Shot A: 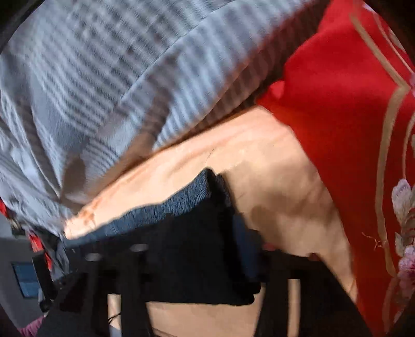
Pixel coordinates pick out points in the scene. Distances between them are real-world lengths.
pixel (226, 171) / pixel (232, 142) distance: 35 millimeters.
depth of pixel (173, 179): 222 millimeters.
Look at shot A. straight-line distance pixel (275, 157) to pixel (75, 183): 321 millimeters.
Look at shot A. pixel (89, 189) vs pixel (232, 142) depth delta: 77 millimeters.
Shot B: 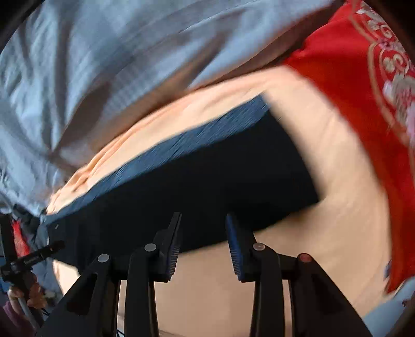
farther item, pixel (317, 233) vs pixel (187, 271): Pixel (187, 271).
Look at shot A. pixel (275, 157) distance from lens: 155 millimeters.
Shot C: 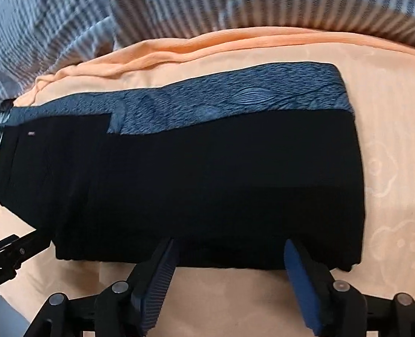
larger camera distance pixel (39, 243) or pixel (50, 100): Pixel (50, 100).
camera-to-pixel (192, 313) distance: 158 millimeters.
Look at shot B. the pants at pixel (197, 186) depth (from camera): 205 millimeters.
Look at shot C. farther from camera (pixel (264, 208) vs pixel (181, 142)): Pixel (181, 142).
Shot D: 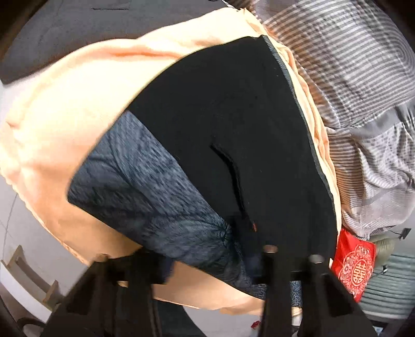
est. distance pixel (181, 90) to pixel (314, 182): 350 millimeters.
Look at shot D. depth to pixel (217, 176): 126 millimeters.
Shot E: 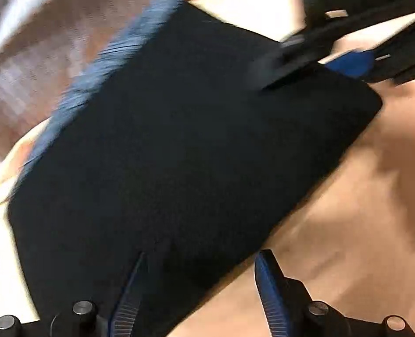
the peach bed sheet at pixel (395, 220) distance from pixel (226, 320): 137 millimeters.
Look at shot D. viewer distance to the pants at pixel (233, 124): 138 millimeters.
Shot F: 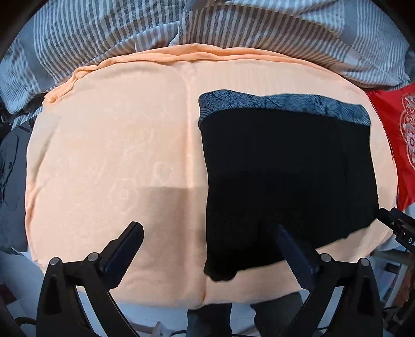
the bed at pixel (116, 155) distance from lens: 208 millimeters.
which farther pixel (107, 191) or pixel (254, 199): Pixel (107, 191).
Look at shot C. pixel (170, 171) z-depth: 186 millimeters.
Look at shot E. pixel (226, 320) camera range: 163 millimeters.
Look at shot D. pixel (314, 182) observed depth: 315 millimeters.
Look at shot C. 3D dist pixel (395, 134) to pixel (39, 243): 324 millimeters.
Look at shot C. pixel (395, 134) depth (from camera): 150 millimeters.
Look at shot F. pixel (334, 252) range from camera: 195 millimeters.
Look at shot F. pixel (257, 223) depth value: 135 millimeters.
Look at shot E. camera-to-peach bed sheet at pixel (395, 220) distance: 153 millimeters.
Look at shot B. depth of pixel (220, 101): 225 millimeters.
